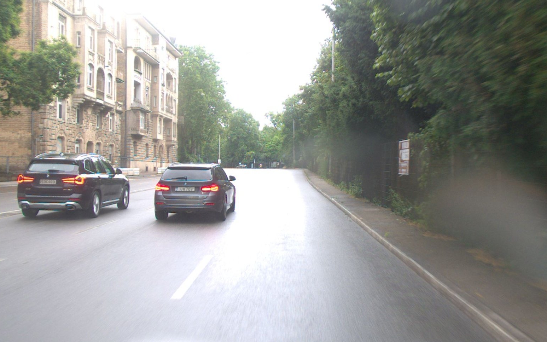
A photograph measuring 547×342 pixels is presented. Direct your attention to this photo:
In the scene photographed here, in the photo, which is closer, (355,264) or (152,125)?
(355,264)

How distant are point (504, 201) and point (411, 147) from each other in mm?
5996

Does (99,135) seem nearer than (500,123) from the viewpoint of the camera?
No

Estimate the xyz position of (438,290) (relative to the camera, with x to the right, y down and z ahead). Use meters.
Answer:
(1.98, 1.36, 6.78)

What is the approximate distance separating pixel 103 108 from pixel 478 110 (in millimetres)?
55796

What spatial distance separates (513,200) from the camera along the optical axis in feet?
25.0

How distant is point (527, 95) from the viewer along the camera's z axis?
505 centimetres

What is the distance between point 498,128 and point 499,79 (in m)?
0.50

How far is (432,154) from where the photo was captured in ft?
39.9

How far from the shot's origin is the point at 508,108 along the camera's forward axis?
5.68 meters

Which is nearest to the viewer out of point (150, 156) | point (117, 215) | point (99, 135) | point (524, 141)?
point (524, 141)

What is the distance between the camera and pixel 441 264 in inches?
307

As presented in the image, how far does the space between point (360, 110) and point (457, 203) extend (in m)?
8.95

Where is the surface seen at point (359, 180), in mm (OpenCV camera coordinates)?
(3467, 357, 22873)

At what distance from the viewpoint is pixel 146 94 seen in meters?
76.7

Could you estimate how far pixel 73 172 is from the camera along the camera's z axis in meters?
14.3

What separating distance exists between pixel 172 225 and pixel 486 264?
317 inches

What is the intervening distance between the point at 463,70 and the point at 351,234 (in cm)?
624

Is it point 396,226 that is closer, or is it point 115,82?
point 396,226

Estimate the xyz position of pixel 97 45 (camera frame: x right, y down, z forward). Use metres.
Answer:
(-16.93, -11.48, 55.55)

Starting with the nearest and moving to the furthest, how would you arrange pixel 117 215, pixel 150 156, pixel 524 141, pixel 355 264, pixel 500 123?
pixel 500 123
pixel 524 141
pixel 355 264
pixel 117 215
pixel 150 156

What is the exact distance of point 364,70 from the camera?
16358 millimetres

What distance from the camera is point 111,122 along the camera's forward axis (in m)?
62.6
